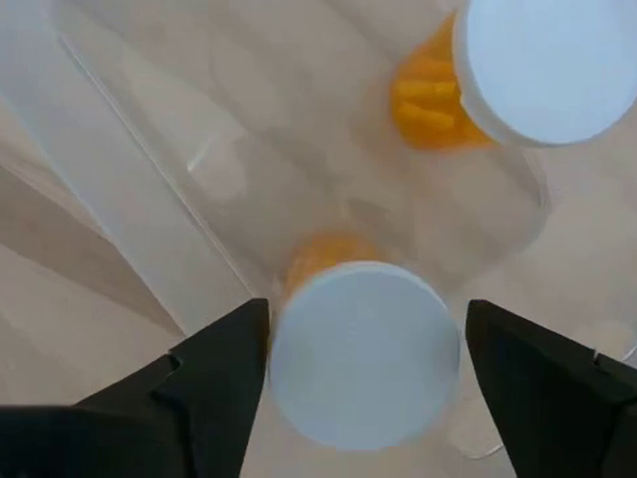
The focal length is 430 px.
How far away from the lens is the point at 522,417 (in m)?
0.08

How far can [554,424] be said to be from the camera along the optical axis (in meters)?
0.07

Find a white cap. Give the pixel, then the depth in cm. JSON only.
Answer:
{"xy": [362, 352], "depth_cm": 9.7}

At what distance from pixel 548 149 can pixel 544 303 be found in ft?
0.21

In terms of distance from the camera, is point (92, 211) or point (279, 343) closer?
point (279, 343)

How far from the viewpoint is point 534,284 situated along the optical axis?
17.4 centimetres

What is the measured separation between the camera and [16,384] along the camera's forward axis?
0.16m

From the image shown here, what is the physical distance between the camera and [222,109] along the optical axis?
156mm

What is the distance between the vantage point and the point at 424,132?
15.0 cm

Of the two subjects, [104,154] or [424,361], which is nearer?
[424,361]

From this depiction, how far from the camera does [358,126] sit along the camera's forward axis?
0.16 metres

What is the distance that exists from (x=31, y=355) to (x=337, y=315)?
0.434 ft

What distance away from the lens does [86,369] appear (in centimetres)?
16.4

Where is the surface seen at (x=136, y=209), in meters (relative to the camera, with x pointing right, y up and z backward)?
(-0.066, 0.011, -0.159)

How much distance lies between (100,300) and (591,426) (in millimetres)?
157

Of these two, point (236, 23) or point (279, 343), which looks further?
point (236, 23)

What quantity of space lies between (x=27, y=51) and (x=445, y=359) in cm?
16.6

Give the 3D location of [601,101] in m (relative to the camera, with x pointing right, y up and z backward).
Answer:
(0.064, 0.031, -0.095)
